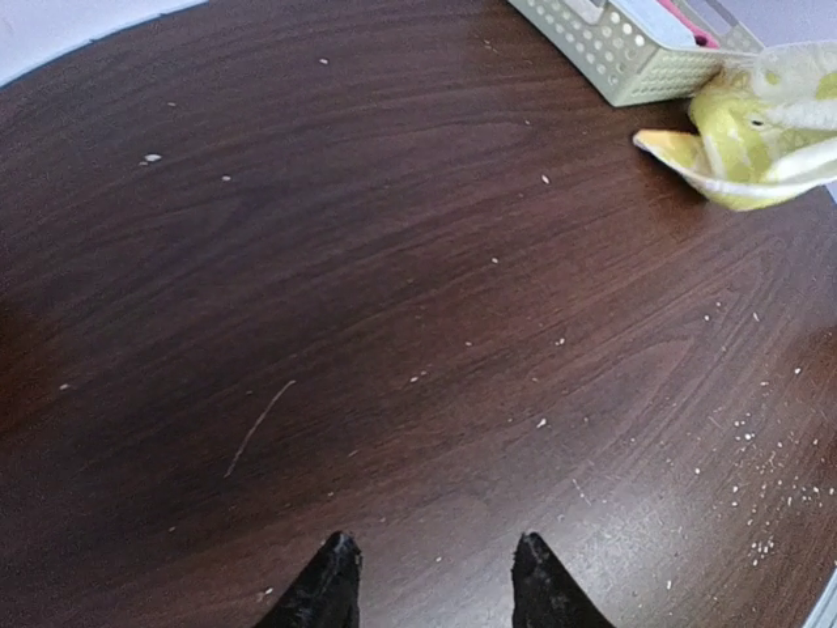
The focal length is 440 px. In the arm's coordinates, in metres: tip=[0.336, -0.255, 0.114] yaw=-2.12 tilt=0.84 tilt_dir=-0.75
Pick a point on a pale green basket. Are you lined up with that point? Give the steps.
Pale green basket: pixel (629, 66)
Spot straight below the gripper: (386, 527)
Offset right in the picture ≈ 0.170 m
Offset up in the picture ≈ 0.318 m
Picture right, in the arm's axes = (cos(yaw), sin(yaw)) = (cos(-2.12), sin(-2.12)) = (-0.522, -0.853)
Picture up, in the arm's axes = (-sin(yaw), cos(yaw)) = (0.853, -0.522)
Move = offset right × picture right + offset up × picture up = 0.170 × (-0.522, -0.853) + 0.318 × (0.853, -0.522) = (0.183, -0.311) m
Goal = tip + move = (0.336, -0.255) + (0.183, -0.311) = (0.519, -0.566) m
Length of the move = √(0.183² + (-0.311)²) = 0.361 m
Lined up (within 0.02 m)? 0.361 ≥ 0.02, so no
